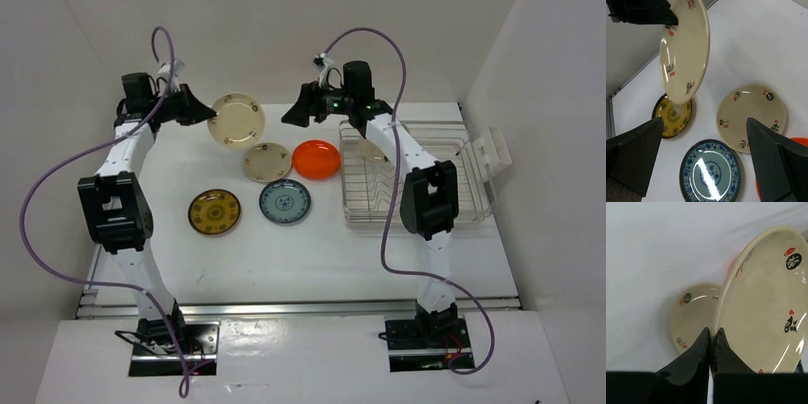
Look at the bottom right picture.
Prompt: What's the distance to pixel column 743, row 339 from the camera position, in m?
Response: 0.179 metres.

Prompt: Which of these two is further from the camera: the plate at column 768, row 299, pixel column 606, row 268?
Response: Pixel column 606, row 268.

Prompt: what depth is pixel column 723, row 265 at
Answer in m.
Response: 0.445 metres.

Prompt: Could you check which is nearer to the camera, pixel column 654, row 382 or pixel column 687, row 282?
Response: Pixel column 654, row 382.

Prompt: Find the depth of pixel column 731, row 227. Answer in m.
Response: 0.488 metres.

